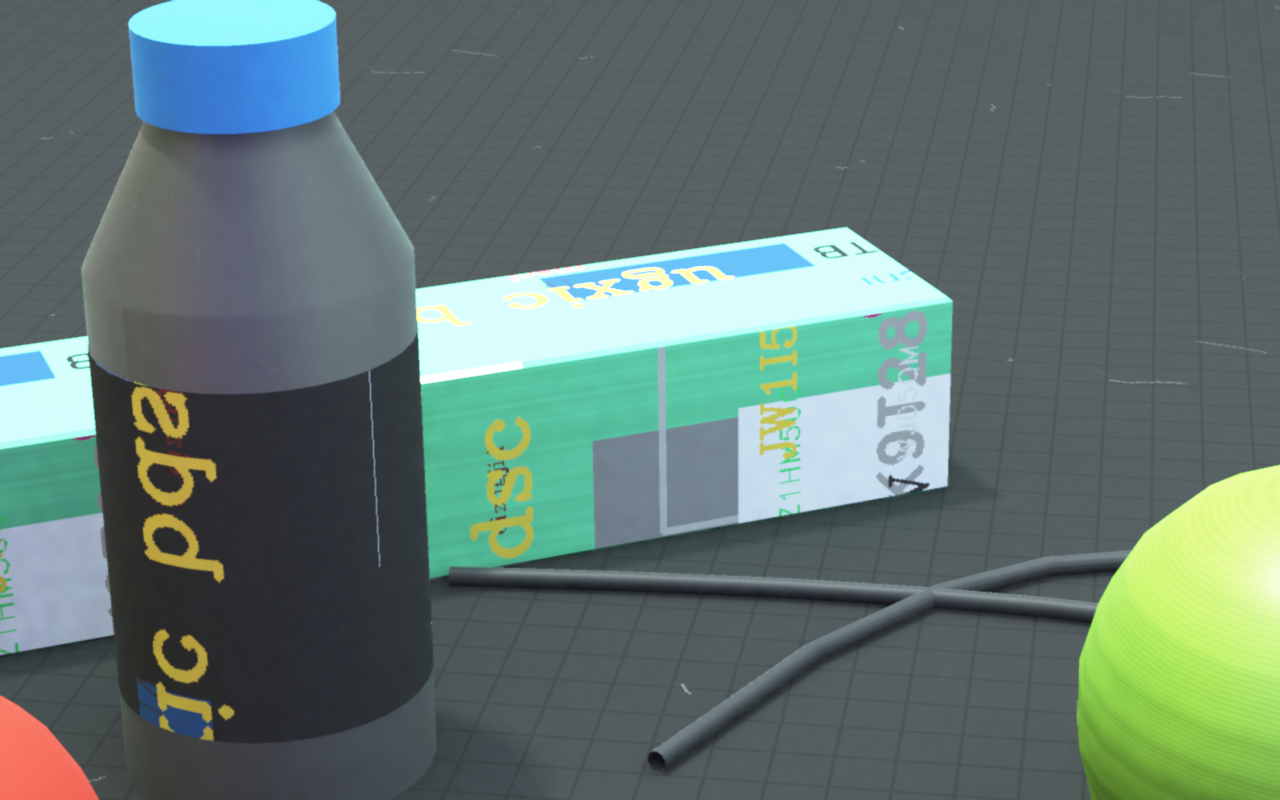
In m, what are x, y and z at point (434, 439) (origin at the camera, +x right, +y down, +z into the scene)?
(-0.037, 0.007, 0.519)

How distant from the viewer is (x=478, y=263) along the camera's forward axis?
69.0 cm

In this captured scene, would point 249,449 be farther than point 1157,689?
Yes

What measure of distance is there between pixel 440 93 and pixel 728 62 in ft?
0.28

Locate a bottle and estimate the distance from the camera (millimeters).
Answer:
(259, 424), 423 millimeters

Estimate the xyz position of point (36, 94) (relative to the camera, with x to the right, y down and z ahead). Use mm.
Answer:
(-172, -87, 829)

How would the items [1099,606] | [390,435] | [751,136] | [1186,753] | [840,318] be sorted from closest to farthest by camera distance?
[1186,753] < [1099,606] < [390,435] < [840,318] < [751,136]

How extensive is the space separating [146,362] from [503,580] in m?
0.12

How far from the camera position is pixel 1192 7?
0.90 m

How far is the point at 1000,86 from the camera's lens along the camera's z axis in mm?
823

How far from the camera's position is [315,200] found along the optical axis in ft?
1.39

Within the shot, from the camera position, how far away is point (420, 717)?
0.46m

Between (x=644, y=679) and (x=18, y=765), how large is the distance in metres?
0.16

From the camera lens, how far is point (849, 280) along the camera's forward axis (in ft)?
1.83

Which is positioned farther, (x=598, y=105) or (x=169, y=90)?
(x=598, y=105)

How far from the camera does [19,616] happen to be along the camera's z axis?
50.1 cm

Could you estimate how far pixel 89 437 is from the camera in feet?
1.62

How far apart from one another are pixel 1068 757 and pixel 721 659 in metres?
0.07
